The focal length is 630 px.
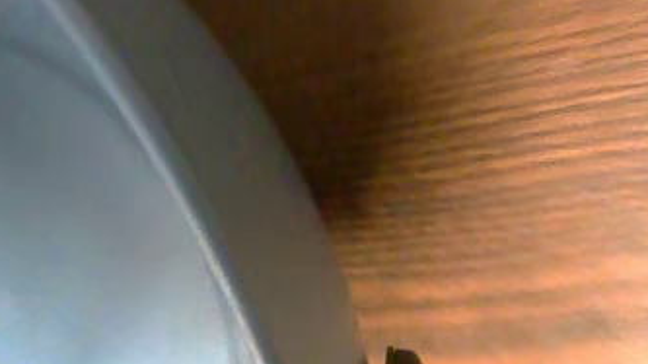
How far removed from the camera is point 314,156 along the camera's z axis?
129 millimetres

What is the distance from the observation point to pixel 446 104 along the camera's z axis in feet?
0.385

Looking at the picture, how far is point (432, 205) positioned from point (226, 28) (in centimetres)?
5.5

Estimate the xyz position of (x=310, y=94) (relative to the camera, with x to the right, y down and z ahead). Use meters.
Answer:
(-0.003, -0.018, 0.126)

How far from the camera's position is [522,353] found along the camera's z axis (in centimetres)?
12.5

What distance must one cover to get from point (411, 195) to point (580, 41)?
0.042 meters

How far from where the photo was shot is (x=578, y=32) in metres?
0.107

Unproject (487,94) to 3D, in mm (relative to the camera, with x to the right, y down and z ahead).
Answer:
(30, -16, 115)

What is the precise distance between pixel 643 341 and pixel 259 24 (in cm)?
9.5

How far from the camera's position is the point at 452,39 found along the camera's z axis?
4.50 inches

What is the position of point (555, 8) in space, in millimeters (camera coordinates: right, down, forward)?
(40, -30, 107)

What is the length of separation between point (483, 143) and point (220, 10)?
0.059m

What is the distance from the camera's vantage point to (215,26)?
0.129 m

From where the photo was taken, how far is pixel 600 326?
11.8 centimetres

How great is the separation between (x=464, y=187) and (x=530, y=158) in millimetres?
14

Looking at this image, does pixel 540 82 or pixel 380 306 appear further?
pixel 380 306

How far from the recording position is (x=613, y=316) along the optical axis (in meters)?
0.117

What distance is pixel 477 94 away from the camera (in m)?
0.115
